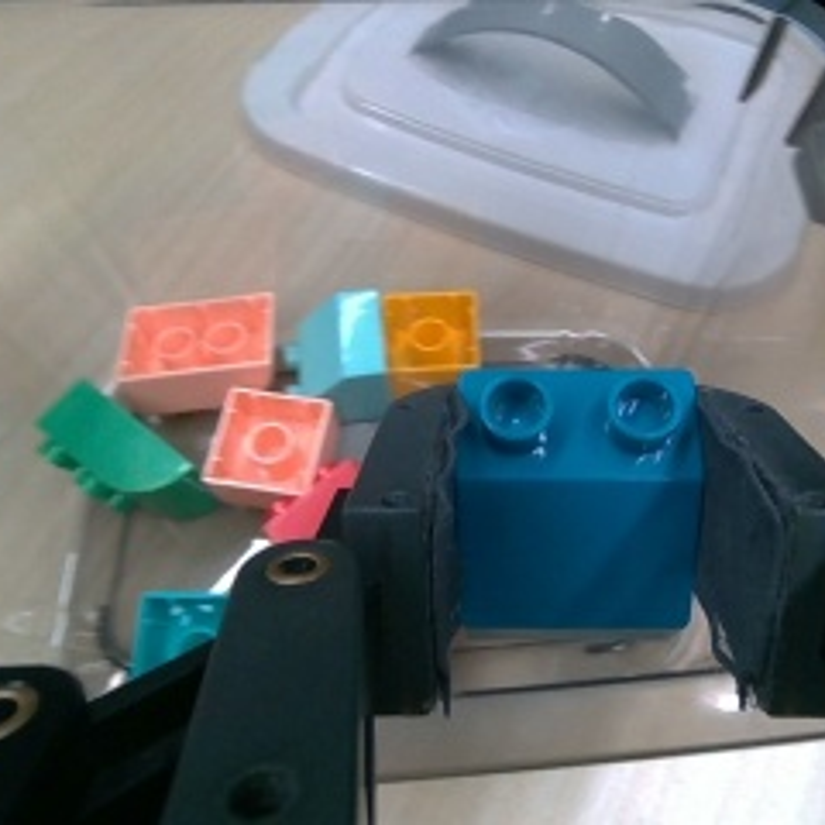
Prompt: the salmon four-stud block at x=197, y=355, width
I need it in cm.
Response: Somewhere near 4.9 cm.

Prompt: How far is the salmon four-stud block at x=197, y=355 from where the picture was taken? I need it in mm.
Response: Approximately 241 mm.

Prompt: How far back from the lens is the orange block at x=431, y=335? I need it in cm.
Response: Around 25.0 cm.

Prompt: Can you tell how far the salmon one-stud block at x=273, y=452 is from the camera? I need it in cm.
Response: About 22.6 cm.

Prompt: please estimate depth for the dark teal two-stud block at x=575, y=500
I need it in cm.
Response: 9.6 cm, roughly.

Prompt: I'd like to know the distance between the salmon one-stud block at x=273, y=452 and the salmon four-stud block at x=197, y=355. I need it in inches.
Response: The distance is about 1.8 in.

